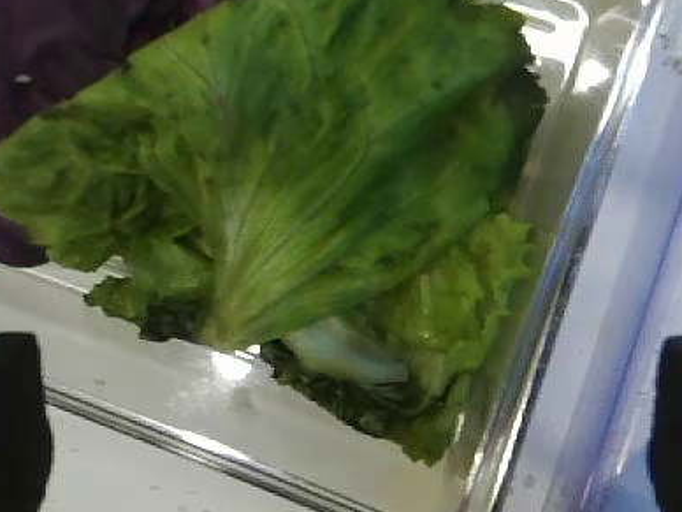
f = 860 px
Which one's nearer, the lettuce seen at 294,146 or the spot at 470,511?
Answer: lettuce seen at 294,146
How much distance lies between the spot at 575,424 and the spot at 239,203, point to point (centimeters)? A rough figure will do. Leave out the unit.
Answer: 11
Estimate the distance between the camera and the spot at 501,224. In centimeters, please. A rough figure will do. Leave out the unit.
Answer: 21
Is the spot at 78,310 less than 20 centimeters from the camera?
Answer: no
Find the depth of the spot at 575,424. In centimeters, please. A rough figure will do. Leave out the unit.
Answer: 23
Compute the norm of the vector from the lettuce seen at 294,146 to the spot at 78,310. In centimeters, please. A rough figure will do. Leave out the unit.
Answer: 9
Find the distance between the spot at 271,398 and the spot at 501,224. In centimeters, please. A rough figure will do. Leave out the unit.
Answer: 8
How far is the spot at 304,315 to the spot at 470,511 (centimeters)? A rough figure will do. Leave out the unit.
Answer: 8
